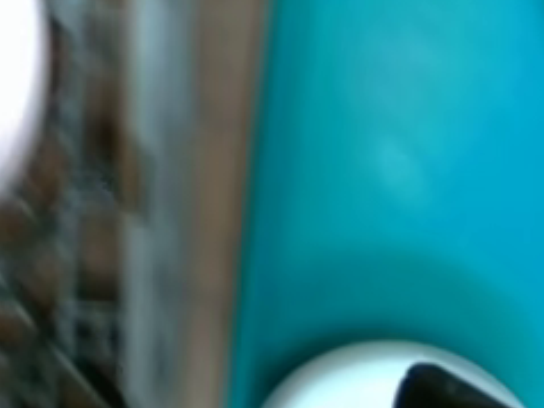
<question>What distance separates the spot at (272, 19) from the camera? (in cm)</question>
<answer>Estimated at 33.7 cm.</answer>
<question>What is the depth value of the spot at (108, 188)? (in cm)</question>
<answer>That's 34.2 cm.</answer>
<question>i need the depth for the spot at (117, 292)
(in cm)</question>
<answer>Depth: 35.0 cm.</answer>
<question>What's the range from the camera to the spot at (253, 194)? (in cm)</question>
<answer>35.4 cm or so.</answer>
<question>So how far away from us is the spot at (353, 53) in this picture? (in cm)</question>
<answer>34.7 cm or so.</answer>
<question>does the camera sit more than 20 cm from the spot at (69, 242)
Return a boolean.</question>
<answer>True</answer>
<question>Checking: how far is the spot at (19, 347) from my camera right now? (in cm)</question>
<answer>Maybe 35.0 cm.</answer>
